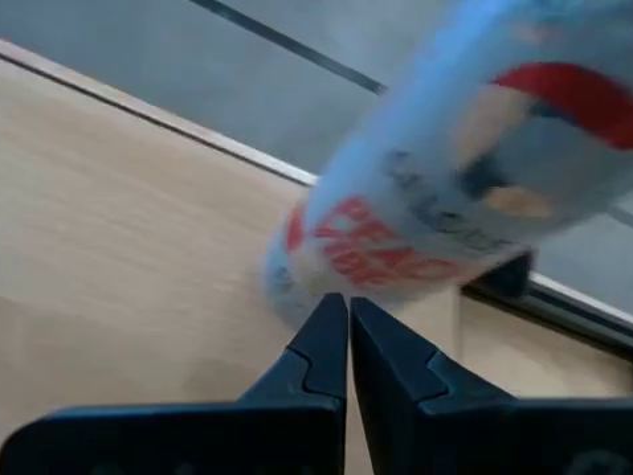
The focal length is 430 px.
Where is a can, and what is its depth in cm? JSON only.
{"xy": [556, 103], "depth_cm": 7.2}
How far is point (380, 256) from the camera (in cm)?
11.8
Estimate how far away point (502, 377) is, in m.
0.26
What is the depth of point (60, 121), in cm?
17.8
